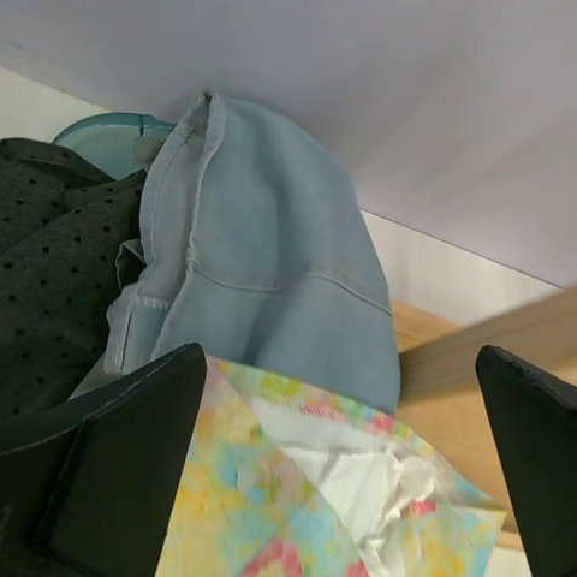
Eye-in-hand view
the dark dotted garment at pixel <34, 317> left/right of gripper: Left
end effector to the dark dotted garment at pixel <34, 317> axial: 91 millimeters
